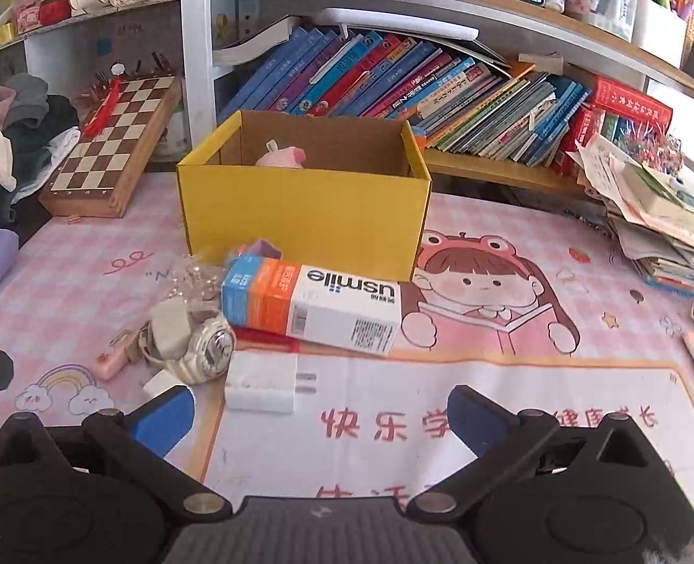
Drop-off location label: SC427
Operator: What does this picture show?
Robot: A gripper faces a desk with a pink checked mat, where a yellow box, a usmile package, a white plug adapter and a watch sit in front of shelves of books.
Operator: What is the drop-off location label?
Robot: SC427
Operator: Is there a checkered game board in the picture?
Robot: Yes, there is.
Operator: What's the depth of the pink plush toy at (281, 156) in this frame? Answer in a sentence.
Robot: It's about 473 millimetres away.
